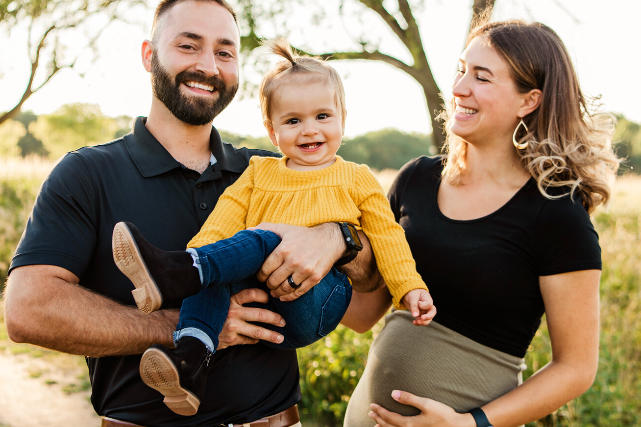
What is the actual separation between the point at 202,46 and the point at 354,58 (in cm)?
618

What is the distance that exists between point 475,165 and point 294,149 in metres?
0.69

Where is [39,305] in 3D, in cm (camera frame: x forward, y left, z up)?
(182, 82, -27)

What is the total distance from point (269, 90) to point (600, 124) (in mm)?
1286

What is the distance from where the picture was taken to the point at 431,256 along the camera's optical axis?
2281 mm

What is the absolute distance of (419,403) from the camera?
6.98 ft

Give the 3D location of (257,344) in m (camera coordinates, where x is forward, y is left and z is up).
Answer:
(2.18, 0.22, -0.45)

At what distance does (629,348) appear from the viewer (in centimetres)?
490

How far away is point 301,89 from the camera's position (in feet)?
7.64

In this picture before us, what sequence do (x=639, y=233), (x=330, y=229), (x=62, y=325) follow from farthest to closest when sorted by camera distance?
1. (x=639, y=233)
2. (x=330, y=229)
3. (x=62, y=325)

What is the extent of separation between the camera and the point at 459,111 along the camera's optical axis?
7.69 ft

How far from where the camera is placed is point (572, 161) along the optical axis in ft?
7.23

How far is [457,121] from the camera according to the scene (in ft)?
7.62

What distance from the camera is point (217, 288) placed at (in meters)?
1.98

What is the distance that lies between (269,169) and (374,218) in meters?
0.43

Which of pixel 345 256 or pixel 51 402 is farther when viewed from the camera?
pixel 51 402

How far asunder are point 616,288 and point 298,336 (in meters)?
5.30

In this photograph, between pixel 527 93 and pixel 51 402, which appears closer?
pixel 527 93

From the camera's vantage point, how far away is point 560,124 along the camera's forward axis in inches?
89.8

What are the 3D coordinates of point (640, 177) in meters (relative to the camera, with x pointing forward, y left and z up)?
(20.43, -10.34, 1.15)

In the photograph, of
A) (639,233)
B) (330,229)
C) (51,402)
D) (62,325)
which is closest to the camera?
(62,325)

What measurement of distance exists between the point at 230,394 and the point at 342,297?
494 mm

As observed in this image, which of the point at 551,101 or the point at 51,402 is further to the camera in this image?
the point at 51,402
